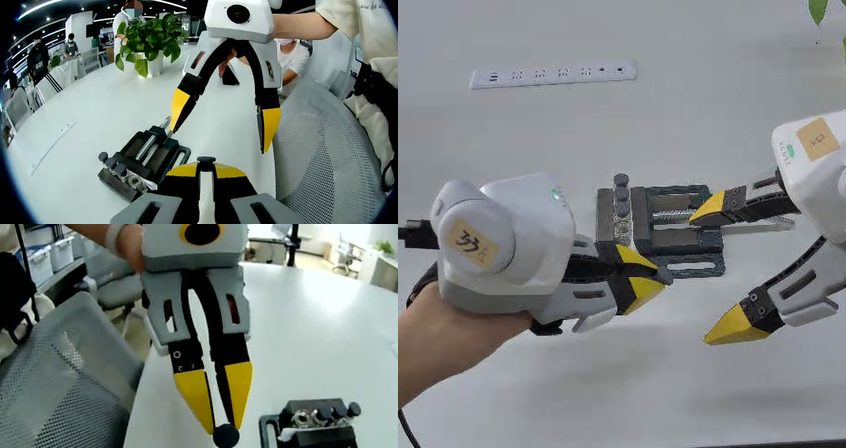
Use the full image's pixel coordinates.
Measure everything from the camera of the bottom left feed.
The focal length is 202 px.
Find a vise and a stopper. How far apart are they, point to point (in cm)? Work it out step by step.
Vise: pixel (316, 441), depth: about 18.5 cm
Stopper: pixel (226, 434), depth: about 13.2 cm
Difference in the image plane: about 10.9 cm
Depth difference = 18.5 - 13.2 = 5.3 cm
Distance = sqrt(difference in the image plane^2 + depth difference^2) = sqrt(10.9^2 + 5.3^2) = 12.1 cm
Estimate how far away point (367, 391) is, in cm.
28.0
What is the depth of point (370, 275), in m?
2.226
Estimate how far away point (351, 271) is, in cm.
314.8
